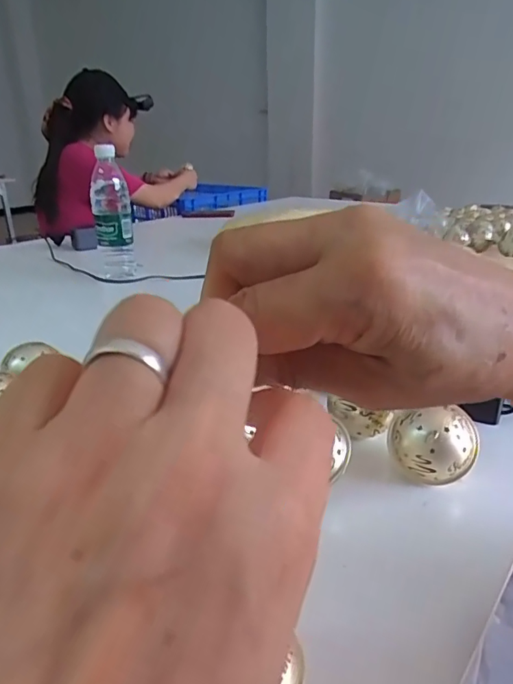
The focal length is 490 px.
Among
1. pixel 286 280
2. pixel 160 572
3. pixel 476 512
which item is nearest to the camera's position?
pixel 160 572

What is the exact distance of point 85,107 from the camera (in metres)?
1.59

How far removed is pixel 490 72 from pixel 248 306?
475mm

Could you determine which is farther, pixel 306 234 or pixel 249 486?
pixel 306 234

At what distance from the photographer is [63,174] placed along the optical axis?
63.13 inches

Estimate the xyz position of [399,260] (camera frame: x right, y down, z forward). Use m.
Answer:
(0.039, -0.022, 0.135)

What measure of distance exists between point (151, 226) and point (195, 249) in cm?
16.2

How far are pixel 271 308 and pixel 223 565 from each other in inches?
3.03

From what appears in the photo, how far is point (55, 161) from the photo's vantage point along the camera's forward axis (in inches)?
64.71

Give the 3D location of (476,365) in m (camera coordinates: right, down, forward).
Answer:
(0.066, 0.007, 0.148)

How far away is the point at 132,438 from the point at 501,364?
12.0 cm

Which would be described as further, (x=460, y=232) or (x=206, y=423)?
(x=460, y=232)

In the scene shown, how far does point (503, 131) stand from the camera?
0.70 m

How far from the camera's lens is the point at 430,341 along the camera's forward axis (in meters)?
0.14

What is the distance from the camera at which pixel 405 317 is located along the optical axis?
0.14 meters

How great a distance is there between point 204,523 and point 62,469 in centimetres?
2.4

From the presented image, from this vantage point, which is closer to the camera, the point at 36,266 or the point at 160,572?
the point at 160,572

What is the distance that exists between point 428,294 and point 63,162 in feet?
5.57

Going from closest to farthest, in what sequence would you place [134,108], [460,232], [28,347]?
[28,347] → [460,232] → [134,108]

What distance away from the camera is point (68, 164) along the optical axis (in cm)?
157.7

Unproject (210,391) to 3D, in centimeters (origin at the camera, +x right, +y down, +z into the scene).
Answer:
(-0.9, 1.0, 9.5)

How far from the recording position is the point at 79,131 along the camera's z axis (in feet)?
5.37

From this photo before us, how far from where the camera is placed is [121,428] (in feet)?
0.28
